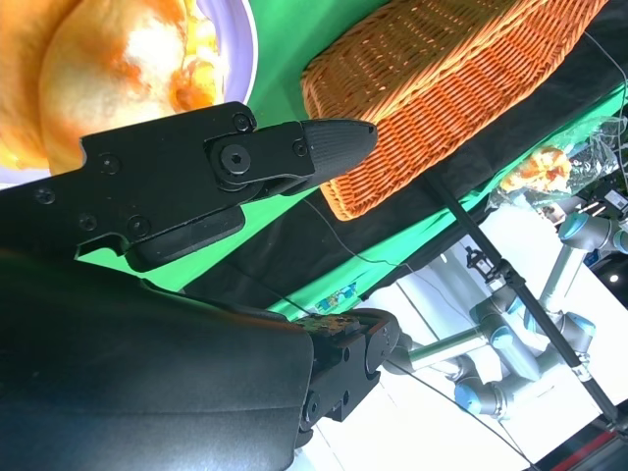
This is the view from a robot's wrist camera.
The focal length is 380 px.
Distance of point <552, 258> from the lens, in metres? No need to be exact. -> Approx. 1.68 metres
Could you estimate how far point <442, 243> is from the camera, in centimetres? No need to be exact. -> Approx. 120 centimetres
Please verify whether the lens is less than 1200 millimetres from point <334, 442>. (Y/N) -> N
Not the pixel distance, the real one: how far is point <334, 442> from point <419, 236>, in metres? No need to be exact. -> Approx. 1.23 metres
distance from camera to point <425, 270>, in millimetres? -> Approx. 1686 millimetres
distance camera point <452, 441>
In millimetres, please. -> Approx. 1705 millimetres
